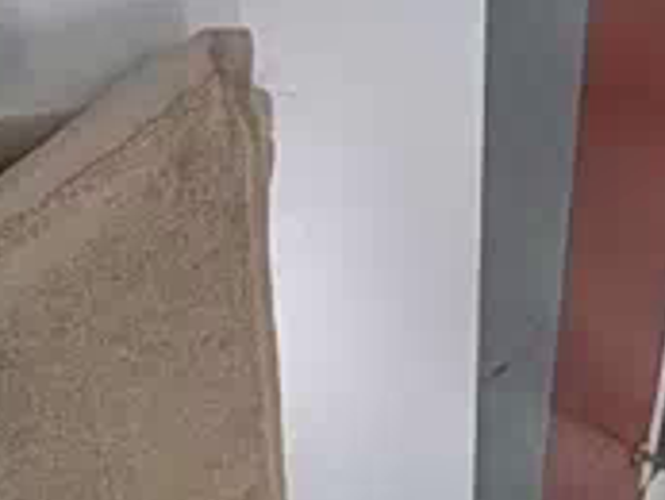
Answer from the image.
the surface at [228, 482] depth from viewpoint (metres)	0.35
nearer item, the surface at [590, 355] vs the surface at [51, 417]	surface at [51, 417]
depth excess of the surface at [520, 436] over the surface at [147, 305] (metres)	2.29
